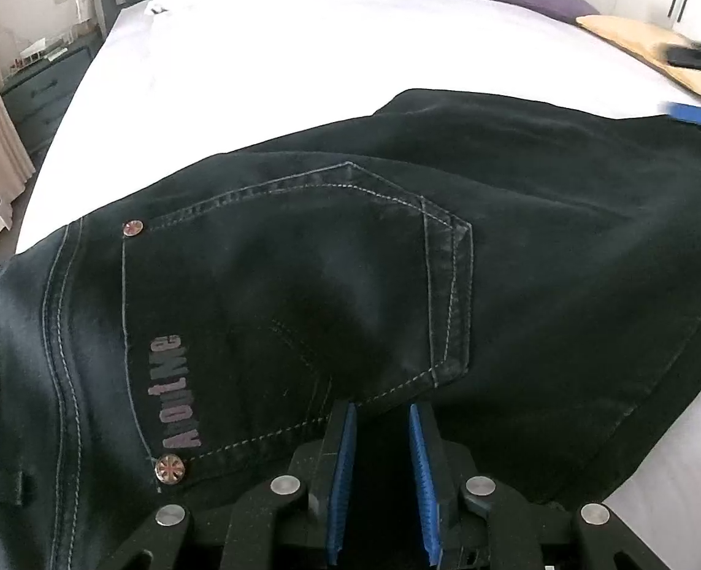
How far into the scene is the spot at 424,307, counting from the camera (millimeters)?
From where the picture was taken, the spot at 424,307 is about 133 mm away.
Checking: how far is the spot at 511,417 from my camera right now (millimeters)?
The distance from the camera to the spot at 511,417 is 112 mm.
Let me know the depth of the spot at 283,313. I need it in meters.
The spot at 283,313 has a depth from the camera of 0.134 m.
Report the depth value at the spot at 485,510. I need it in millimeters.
The spot at 485,510 has a depth from the camera of 63 mm.
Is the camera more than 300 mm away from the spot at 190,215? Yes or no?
no
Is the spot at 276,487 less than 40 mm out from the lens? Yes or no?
no
